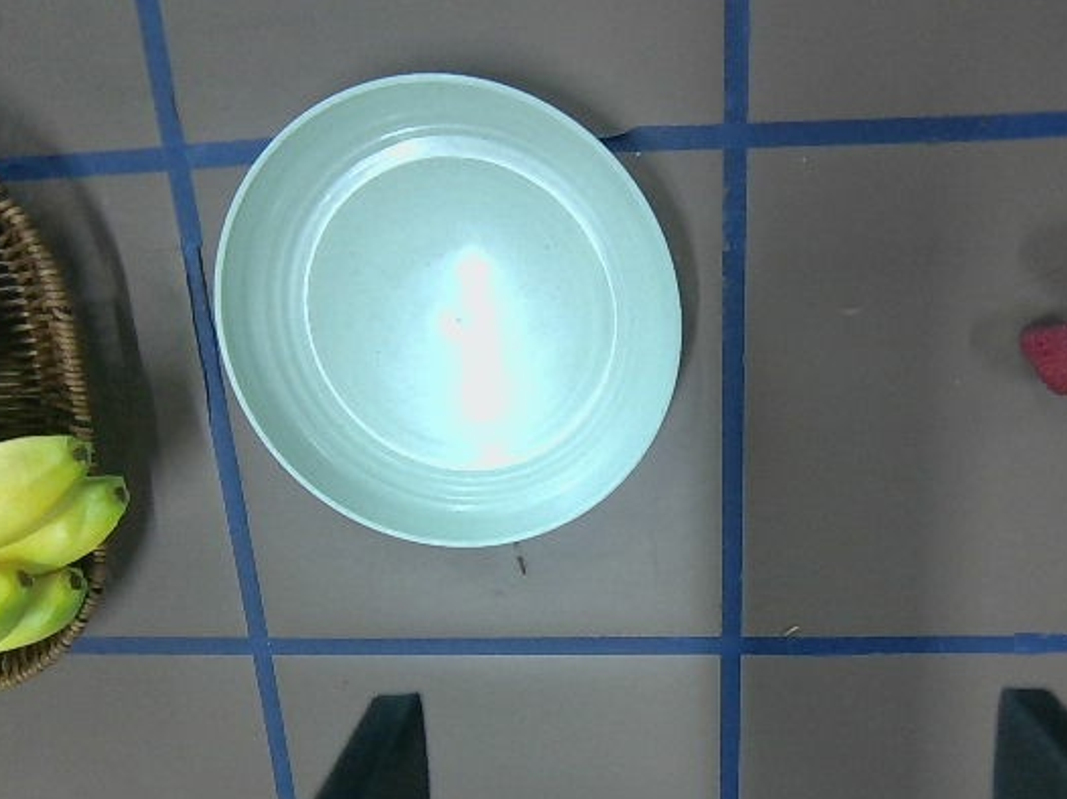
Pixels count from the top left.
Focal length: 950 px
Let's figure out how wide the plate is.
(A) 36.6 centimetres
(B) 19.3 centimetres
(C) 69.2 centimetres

(B) 19.3 centimetres

